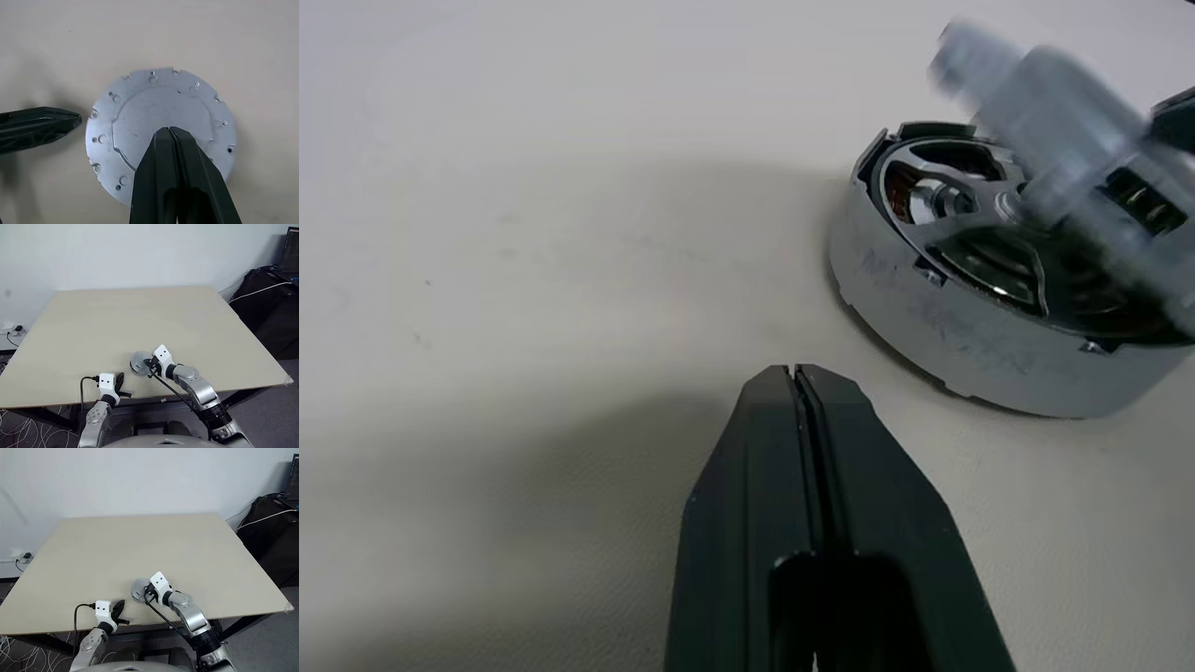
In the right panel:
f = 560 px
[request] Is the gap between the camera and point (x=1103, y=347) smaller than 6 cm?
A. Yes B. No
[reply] B.
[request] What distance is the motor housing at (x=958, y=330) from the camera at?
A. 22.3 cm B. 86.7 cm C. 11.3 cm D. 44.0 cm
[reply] C.
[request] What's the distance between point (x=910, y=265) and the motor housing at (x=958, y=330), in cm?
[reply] 1.7 cm.
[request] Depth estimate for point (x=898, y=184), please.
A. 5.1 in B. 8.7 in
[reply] A.
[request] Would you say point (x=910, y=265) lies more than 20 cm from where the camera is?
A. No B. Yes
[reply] A.
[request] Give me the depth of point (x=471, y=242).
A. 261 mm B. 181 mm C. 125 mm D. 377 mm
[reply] C.
